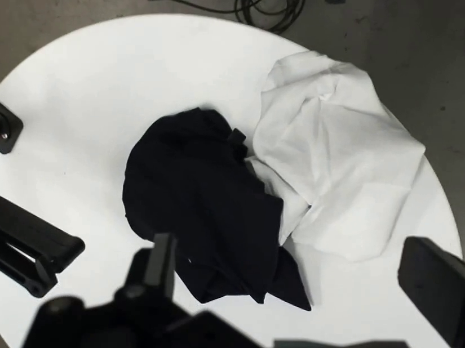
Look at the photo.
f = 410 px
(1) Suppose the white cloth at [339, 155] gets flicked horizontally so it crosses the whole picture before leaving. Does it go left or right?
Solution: left
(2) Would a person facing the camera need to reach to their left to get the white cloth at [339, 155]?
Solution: yes
